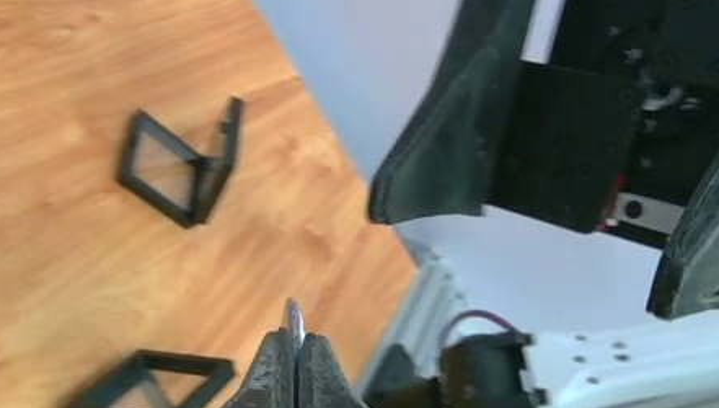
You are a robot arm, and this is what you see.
Input: Could you estimate how far the point at (134, 294) is from the camera? Tell me briefly.
Output: The point at (134, 294) has a depth from the camera of 447 mm.
Input: How far away from the viewer does the point at (527, 129) sit? Tell me briefly.
Output: The point at (527, 129) sits 241 mm from the camera.
Input: the depth at the point at (188, 335)? Tell me briefly.
Output: In camera coordinates, the point at (188, 335) has a depth of 473 mm.
Input: the depth at the point at (69, 292)? Tell me briefly.
Output: The depth of the point at (69, 292) is 405 mm.
Input: Compute the depth of the point at (189, 141) in camera coordinates. Tell me briefly.
Output: Looking through the camera, the point at (189, 141) is about 569 mm away.
Input: Could you estimate how much farther the point at (630, 31) is from the camera than the point at (392, 208)? Tell me briefly.
Output: Measured from the camera, the point at (630, 31) sits behind the point at (392, 208) by 51 mm.
